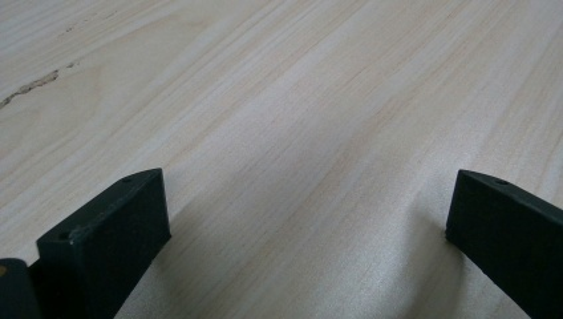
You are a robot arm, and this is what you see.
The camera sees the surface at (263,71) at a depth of 5 in.
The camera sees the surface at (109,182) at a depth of 4 in.
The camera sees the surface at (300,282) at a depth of 4 in.
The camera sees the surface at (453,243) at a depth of 4 in.
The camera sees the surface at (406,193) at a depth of 4 in.
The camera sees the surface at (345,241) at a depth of 4 in.
